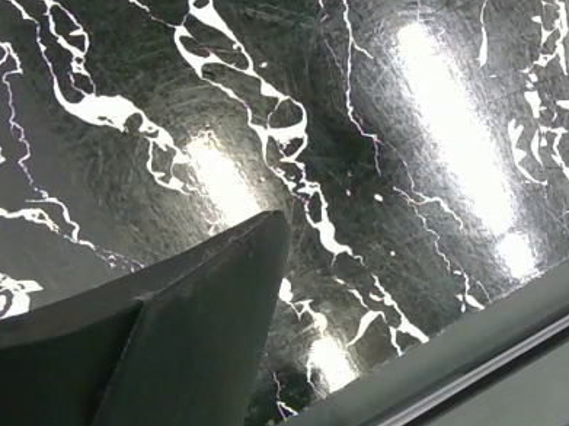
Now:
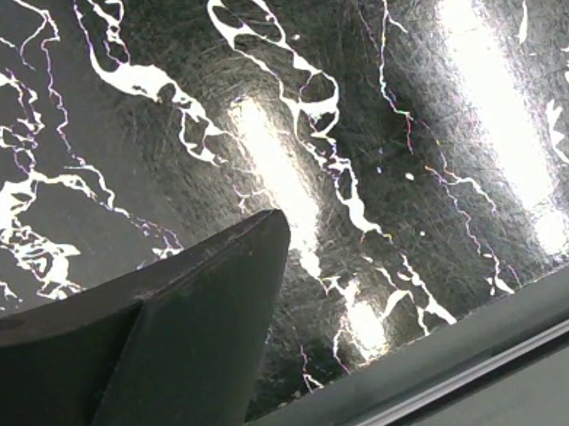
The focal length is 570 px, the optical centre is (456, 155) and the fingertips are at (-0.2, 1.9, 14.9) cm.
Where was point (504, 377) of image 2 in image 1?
[477, 393]
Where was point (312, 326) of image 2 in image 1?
[284, 352]
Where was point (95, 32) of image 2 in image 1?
[59, 64]
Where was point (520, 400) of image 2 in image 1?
[494, 416]
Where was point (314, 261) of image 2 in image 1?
[286, 286]
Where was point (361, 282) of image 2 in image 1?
[333, 305]
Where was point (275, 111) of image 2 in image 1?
[244, 137]
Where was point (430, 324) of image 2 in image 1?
[403, 344]
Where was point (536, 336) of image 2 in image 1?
[508, 351]
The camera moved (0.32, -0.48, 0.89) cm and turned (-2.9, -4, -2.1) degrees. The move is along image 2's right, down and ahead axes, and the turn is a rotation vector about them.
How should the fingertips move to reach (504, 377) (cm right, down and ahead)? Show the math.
Same point in image 1: (477, 393)
Lens distortion: small
Corrected for the turn = (477, 393) rotated by (2.9, 4, 2.1) degrees = (508, 362)
Disparity in y = 362 - 377 = -15 px
Pixels from centre = 362 - 155 = 207 px
Depth = (focal length * move down - pixels from centre * move ahead) / disparity = (570 * (-0.48) - 207 * 0.89) / (-15) = (-273.6 - 184.23) / (-15) = -457.83 / (-15) = 30.5 cm
Right of the camera = (x - centre x) * depth / focal length = (504 - 456) * 30.5 / 570 = 2.6 cm
Down from the camera = (y - centre y) * depth / focal length = (377 - 155) * 30.5 / 570 = 11.9 cm
Offset = (right, down, depth) - fingertips = (2.6, 11.9, 30.5) - (-0.2, 1.9, 14.9) = (2.8, 10.0, 15.6) cm
Between the fingers? no
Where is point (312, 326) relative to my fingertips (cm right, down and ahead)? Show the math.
Same point in image 1: (284, 352)
Lens distortion: small
Corrected for the turn = (284, 352) rotated by (2.9, 4, 2.1) degrees = (323, 311)
Disparity in y = 311 - 326 = -15 px
Pixels from centre = 311 - 155 = 156 px
Depth = (focal length * move down - pixels from centre * move ahead) / disparity = (570 * (-0.48) - 156 * 0.89) / (-15) = (-273.6 - 138.84) / (-15) = -412.44 / (-15) = 27.5 cm
Right of the camera = (x - centre x) * depth / focal length = (312 - 456) * 27.5 / 570 = -6.9 cm
Down from the camera = (y - centre y) * depth / focal length = (326 - 155) * 27.5 / 570 = 8.2 cm
Offset = (right, down, depth) - fingertips = (-6.9, 8.2, 27.5) - (-0.2, 1.9, 14.9) = (-6.7, 6.3, 12.6) cm
Between the fingers? no
